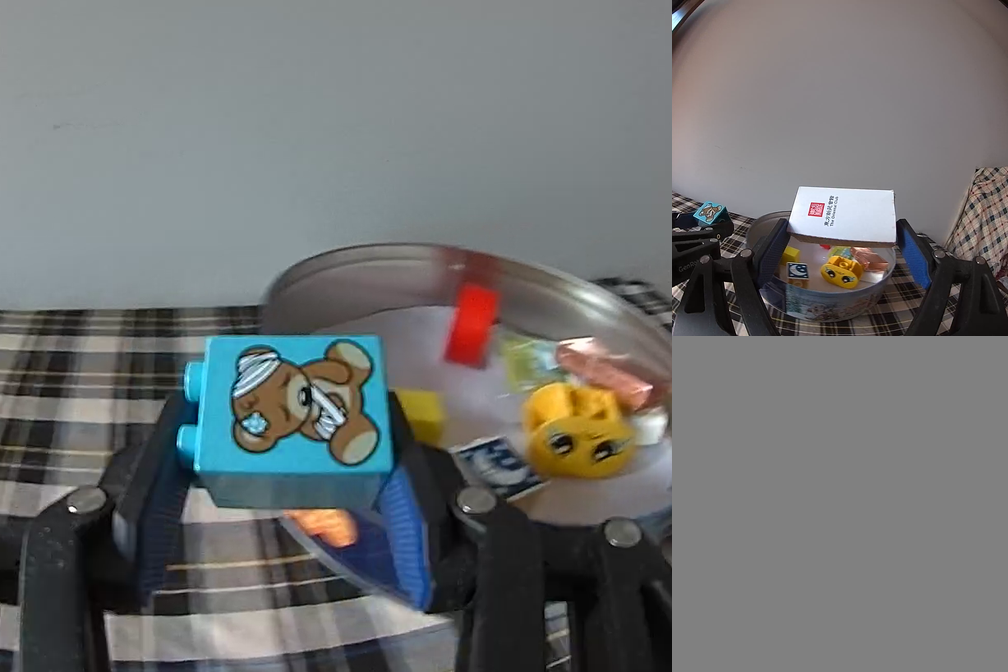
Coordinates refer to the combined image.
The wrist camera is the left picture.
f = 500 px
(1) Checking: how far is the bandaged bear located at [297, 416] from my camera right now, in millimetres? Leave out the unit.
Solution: 94
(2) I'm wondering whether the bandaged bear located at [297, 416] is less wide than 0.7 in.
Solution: no
